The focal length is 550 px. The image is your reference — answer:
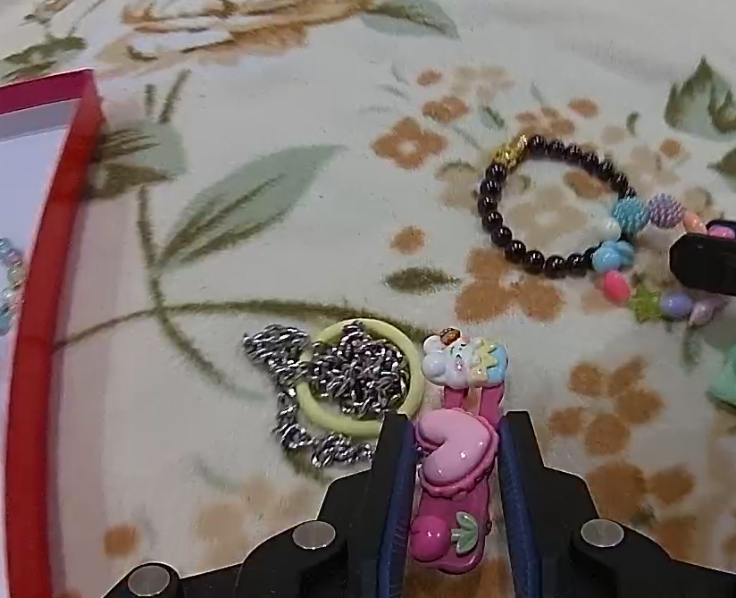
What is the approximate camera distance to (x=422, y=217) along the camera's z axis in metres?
0.196

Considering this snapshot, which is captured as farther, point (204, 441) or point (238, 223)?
point (238, 223)

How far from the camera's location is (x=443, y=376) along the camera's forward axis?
0.464 feet

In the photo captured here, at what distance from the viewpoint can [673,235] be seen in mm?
187

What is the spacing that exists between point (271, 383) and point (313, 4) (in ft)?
0.672

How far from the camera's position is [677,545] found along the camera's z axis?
120mm

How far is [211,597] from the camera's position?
7.4cm

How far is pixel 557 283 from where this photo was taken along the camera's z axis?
0.180 m

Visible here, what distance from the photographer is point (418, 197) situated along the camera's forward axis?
0.200m

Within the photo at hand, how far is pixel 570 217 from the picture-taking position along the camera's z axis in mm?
195

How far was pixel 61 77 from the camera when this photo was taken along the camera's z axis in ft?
0.691

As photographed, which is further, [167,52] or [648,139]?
[167,52]

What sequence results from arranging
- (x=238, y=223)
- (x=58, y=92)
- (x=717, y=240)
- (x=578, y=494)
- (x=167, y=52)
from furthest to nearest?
1. (x=167, y=52)
2. (x=58, y=92)
3. (x=238, y=223)
4. (x=717, y=240)
5. (x=578, y=494)

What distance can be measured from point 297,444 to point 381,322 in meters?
0.045

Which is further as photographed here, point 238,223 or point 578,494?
point 238,223

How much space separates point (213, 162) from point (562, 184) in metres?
0.139

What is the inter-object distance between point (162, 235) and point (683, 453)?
189 mm

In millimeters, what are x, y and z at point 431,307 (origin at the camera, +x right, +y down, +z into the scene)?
(20, 3, 176)

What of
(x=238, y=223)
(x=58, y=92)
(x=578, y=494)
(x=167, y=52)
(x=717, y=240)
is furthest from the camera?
(x=167, y=52)

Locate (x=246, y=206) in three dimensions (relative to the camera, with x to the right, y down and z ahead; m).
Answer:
(-0.045, -0.034, 0.198)

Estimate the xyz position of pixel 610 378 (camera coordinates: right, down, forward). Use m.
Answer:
(0.073, 0.025, 0.155)

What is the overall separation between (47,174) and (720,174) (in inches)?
11.77

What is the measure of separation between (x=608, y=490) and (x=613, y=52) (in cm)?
22.6
